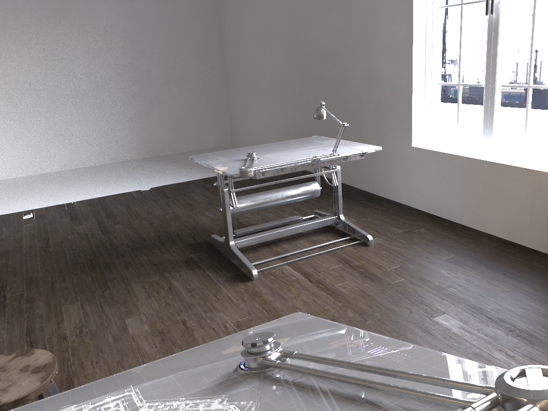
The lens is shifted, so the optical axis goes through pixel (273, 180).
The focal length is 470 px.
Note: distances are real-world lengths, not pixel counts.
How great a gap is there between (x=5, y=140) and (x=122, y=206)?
289 centimetres

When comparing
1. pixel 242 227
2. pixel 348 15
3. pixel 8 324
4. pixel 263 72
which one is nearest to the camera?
pixel 8 324

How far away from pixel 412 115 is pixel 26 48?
18.2 feet

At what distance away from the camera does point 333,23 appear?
5.25 metres

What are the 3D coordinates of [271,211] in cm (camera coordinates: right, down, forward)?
(-3, 31, 479)

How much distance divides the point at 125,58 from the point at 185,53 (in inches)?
38.8

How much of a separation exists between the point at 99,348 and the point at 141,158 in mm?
5521

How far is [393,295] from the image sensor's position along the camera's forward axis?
3.01 meters

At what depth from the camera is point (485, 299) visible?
2884 millimetres

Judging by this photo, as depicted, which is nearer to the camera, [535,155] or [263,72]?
[535,155]

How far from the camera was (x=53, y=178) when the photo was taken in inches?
270

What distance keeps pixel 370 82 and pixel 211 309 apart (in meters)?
2.95

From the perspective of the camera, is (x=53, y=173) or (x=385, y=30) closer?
(x=385, y=30)

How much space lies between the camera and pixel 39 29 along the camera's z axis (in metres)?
6.83

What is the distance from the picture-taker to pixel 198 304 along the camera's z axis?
3.06m

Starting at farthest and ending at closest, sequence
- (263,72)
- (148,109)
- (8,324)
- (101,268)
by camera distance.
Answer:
(148,109) > (263,72) > (101,268) > (8,324)

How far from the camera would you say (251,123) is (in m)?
7.64

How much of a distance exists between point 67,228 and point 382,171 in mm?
3231

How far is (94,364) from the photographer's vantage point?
2.51 metres

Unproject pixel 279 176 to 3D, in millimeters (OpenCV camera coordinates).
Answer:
(66, -57, 6132)

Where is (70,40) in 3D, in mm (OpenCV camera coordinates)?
(-3018, -2077, 7042)

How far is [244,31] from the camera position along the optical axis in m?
7.27
